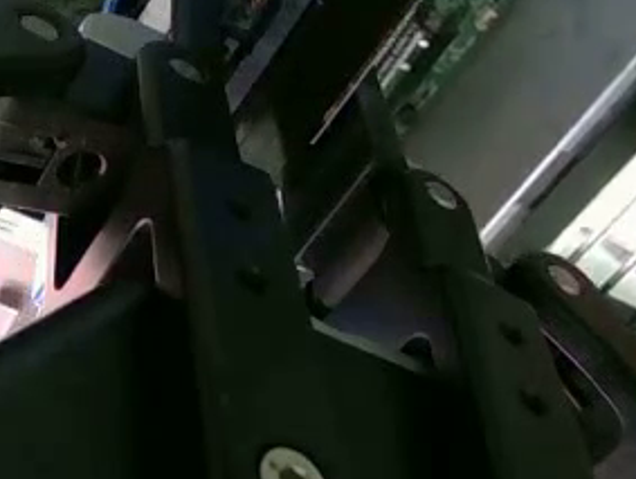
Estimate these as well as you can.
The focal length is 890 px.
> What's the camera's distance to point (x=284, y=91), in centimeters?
Roughly 13.6 centimeters.
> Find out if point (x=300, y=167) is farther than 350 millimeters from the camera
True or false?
False.
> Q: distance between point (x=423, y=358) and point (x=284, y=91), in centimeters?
Roughly 5.1 centimeters.
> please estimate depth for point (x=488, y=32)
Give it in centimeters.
Roughly 51.3 centimeters.
